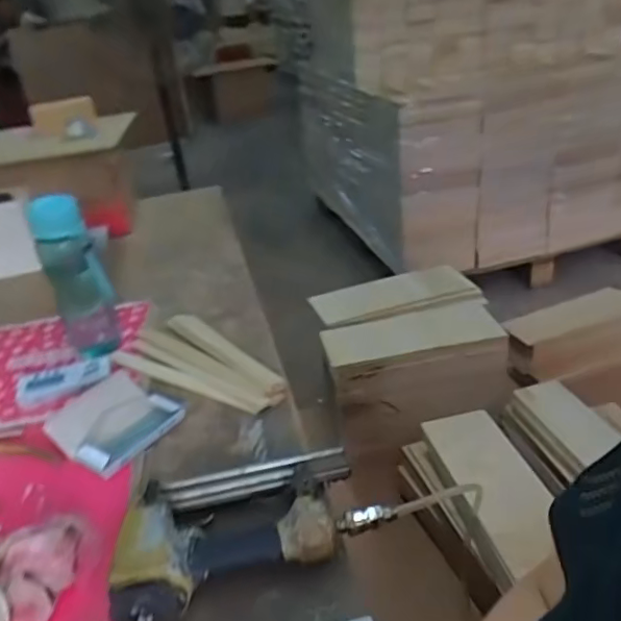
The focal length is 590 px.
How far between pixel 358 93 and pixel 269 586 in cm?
191.3

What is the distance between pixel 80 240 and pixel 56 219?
4.8 cm

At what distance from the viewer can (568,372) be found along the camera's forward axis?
43.44 inches

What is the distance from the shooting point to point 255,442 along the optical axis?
68.0 centimetres

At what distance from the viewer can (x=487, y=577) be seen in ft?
2.32

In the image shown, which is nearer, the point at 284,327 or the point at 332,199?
the point at 284,327

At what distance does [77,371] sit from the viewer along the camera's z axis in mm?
839

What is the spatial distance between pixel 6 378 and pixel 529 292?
1.88 m

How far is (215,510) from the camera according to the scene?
0.59 meters

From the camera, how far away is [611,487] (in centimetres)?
28.0

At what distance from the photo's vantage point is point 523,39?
2.24 meters

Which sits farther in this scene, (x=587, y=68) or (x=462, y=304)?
(x=587, y=68)

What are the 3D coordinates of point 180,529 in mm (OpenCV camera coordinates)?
(-120, 202, 540)

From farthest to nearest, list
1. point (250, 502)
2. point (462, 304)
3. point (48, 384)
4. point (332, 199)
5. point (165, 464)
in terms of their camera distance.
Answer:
point (332, 199) > point (462, 304) > point (48, 384) > point (165, 464) > point (250, 502)

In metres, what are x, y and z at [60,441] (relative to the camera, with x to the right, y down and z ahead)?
(-0.303, 0.159, 0.711)

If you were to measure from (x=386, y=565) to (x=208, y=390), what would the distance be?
1.762 feet

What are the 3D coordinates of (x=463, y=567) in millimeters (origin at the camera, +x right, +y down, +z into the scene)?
(199, 335, 763)

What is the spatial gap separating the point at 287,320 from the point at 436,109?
0.88m

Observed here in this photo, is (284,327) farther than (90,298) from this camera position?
Yes

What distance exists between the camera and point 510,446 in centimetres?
78.4

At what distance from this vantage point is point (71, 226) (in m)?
0.81

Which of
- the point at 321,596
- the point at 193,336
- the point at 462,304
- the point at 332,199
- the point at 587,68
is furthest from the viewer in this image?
the point at 332,199

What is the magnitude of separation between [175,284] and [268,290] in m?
1.04
